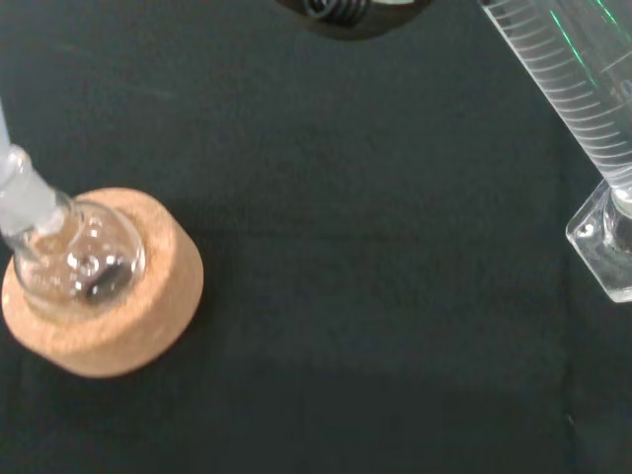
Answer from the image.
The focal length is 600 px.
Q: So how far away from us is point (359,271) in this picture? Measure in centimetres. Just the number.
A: 26
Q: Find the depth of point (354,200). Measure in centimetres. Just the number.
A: 28
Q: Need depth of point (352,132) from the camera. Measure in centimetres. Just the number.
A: 31
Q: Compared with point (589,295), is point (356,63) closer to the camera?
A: Nope.
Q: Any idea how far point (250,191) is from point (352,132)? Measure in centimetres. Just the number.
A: 6
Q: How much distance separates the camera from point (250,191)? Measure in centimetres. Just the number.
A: 30
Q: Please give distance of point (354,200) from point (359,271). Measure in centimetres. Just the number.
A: 4
